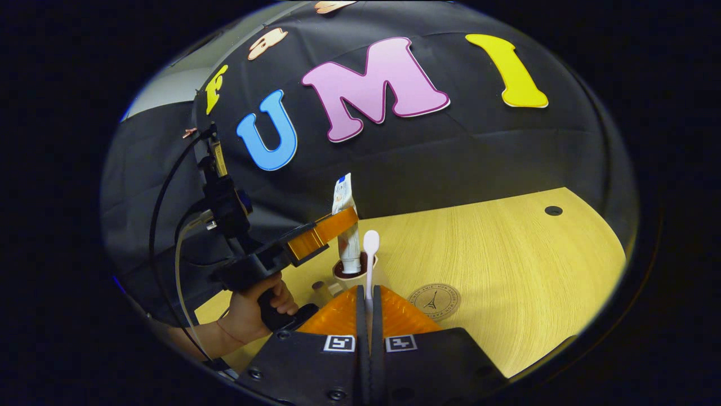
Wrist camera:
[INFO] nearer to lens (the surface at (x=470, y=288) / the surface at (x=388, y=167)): surface at (x=470, y=288)
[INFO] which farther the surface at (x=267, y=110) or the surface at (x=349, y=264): surface at (x=267, y=110)
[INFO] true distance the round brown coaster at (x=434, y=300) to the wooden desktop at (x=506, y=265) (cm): 14.0
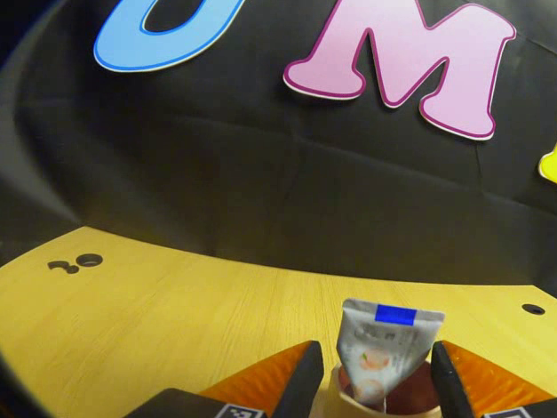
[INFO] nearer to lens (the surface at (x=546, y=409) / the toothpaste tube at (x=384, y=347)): surface at (x=546, y=409)
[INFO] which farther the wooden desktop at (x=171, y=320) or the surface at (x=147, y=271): surface at (x=147, y=271)
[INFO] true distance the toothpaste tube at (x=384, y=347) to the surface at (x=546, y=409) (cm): 8.8
